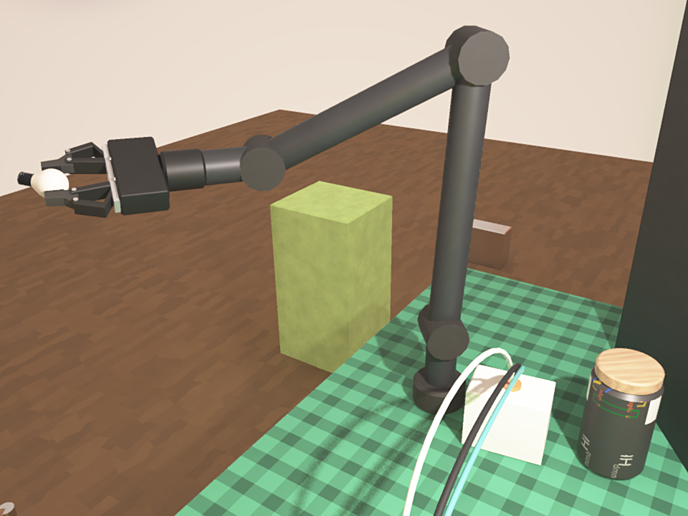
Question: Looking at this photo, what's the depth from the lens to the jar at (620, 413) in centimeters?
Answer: 65.8

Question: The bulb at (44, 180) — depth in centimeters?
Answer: 63.2

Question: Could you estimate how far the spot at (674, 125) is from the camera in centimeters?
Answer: 73.5

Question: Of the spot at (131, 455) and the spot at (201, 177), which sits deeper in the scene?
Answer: spot at (131, 455)

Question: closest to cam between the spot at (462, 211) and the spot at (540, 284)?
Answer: spot at (462, 211)

